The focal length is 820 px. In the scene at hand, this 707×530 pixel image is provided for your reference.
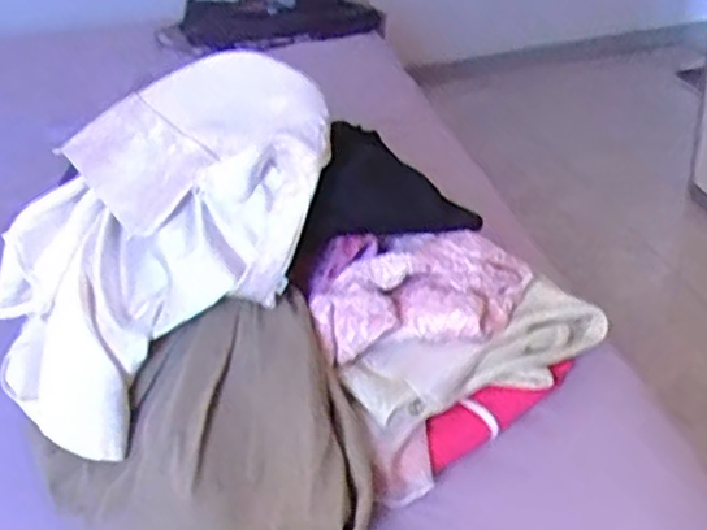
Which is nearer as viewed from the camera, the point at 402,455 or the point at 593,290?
the point at 402,455

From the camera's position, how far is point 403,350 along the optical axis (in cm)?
69.2

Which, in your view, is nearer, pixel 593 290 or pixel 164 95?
pixel 164 95

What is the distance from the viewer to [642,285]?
1832 mm

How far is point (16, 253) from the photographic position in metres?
0.746

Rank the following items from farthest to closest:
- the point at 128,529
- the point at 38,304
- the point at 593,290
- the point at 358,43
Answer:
the point at 593,290 → the point at 358,43 → the point at 38,304 → the point at 128,529

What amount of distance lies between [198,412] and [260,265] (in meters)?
0.121

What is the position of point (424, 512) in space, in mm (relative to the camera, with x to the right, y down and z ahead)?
(53, 187, 614)

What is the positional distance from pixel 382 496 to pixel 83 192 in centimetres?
37.8

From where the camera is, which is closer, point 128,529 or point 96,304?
point 128,529

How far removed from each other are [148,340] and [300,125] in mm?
219

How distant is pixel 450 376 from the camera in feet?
2.149

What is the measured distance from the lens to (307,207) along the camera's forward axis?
25.72 inches

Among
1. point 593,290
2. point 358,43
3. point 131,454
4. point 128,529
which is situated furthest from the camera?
point 593,290

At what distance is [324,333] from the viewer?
670 millimetres

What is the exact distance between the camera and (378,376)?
26.44 inches

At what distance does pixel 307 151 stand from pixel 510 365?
0.247 meters

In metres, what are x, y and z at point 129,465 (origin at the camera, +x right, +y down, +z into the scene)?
(-0.178, 0.160, 0.649)

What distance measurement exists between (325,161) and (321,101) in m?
0.055

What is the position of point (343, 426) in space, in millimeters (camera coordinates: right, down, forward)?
(-7, 124, 623)

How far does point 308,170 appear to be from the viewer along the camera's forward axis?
663 mm

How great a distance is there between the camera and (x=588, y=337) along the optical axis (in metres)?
0.733

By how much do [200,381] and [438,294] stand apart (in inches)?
8.39
